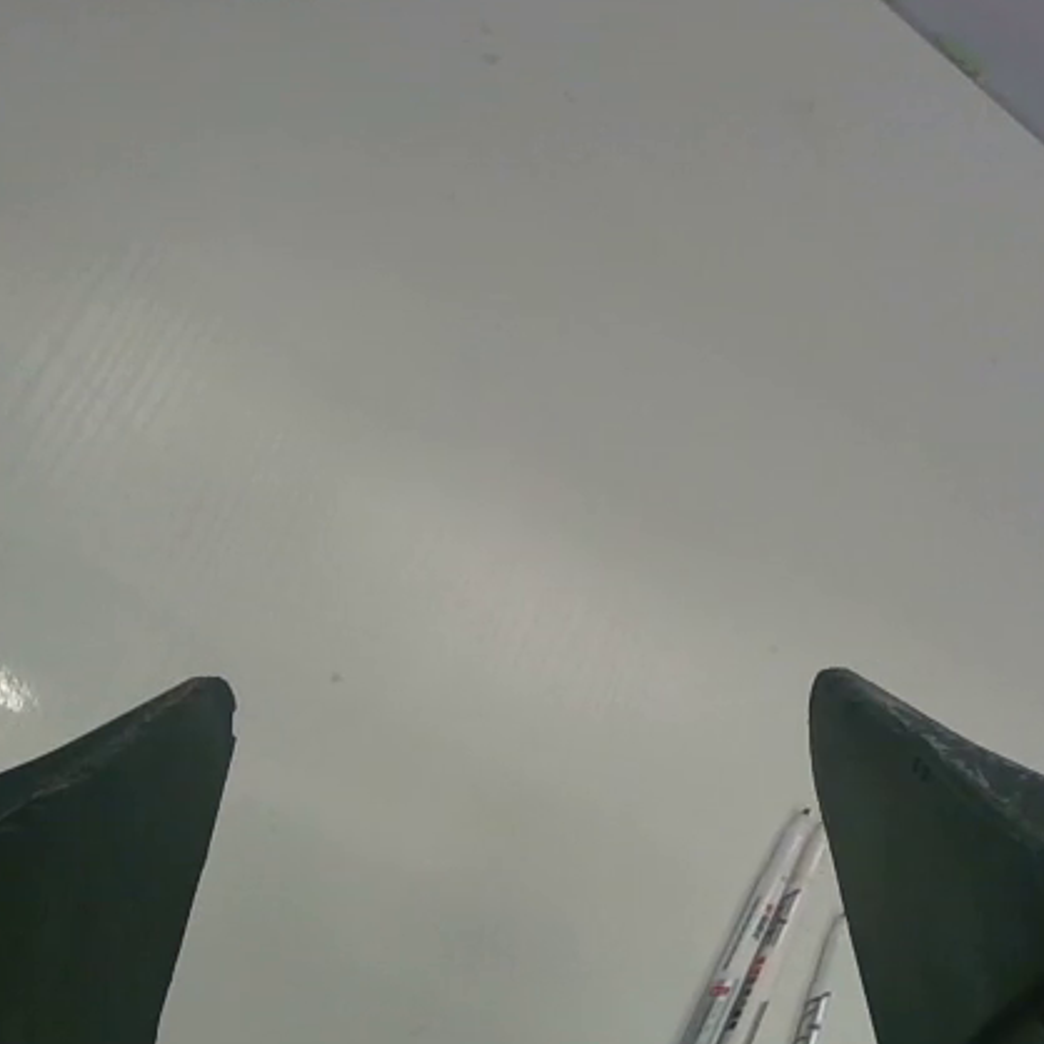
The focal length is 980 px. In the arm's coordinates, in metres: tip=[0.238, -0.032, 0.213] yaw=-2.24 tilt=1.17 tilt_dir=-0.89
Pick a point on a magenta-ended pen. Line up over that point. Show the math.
Magenta-ended pen: pixel (700, 1035)
Where the gripper would land: (271, 758)
Error right in the picture ≈ 0.162 m
Error up in the picture ≈ -0.098 m
Picture right, in the arm's axes = (cos(yaw), sin(yaw)) = (cos(-2.24), sin(-2.24)) = (-0.620, -0.784)
Picture up, in the arm's axes = (-sin(yaw), cos(yaw)) = (0.784, -0.620)
Move = error right × picture right + error up × picture up = 0.162 × (-0.620, -0.784) + (-0.098) × (0.784, -0.620) = (-0.177, -0.066) m
New position = tip + move = (0.238, -0.032) + (-0.177, -0.066) = (0.061, -0.098) m
Distance to move = √((-0.177)² + (-0.066)²) = 0.189 m
Lined up before the move (within 0.02 m)? 0.189 ≥ 0.02, so no
